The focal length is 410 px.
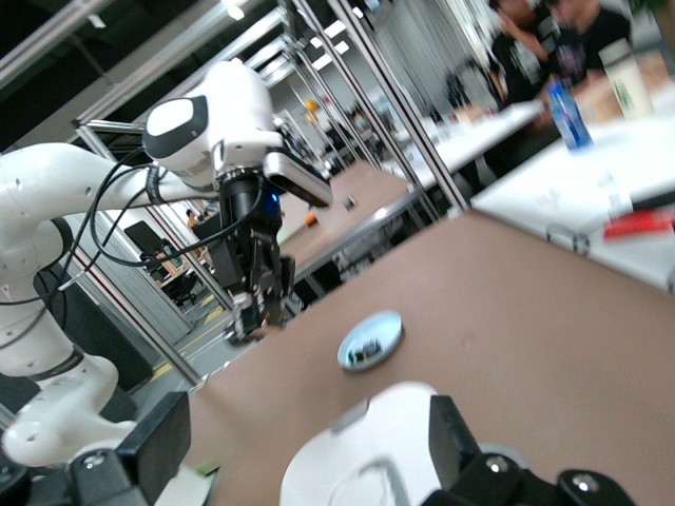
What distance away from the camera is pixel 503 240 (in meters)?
1.047

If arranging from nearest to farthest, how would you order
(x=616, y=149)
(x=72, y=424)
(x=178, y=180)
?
1. (x=178, y=180)
2. (x=72, y=424)
3. (x=616, y=149)

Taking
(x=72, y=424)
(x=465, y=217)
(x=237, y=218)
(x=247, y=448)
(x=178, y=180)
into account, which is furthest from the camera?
(x=465, y=217)

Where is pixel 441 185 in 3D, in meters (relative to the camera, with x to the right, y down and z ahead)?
(0.345, -0.238, 1.392)

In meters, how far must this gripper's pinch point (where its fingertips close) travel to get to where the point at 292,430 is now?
0.810

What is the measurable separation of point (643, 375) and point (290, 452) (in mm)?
639

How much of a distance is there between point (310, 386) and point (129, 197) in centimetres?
63.6

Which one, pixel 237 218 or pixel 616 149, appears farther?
pixel 616 149

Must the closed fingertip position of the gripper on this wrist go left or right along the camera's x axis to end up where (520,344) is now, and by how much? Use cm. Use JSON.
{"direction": "right", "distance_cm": 32.5}

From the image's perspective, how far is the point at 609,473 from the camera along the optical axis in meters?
0.457

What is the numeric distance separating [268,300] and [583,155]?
1.113 meters

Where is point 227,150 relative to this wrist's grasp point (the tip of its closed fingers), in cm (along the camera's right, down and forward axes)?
(-11.1, -17.3, 27.6)

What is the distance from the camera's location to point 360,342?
102.6 cm

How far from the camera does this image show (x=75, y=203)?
1.920 feet

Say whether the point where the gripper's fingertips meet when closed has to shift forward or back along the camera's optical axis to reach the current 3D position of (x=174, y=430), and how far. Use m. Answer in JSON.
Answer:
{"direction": "back", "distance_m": 0.029}

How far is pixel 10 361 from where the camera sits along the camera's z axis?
67.5 centimetres

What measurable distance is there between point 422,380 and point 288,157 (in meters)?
0.530

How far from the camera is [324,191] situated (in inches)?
19.00

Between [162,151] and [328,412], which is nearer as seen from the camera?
[162,151]

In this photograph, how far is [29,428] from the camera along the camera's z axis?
2.157 feet

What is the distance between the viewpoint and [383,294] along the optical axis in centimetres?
120.3

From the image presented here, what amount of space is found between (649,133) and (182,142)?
115.8 centimetres

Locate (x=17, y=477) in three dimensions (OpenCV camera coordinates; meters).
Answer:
(-0.076, 0.053, 0.096)

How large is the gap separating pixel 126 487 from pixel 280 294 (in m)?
0.392

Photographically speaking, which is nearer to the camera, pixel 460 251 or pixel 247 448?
pixel 247 448

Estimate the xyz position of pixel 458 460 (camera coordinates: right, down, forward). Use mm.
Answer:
(33, 58, 114)

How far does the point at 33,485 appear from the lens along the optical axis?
0.100 metres
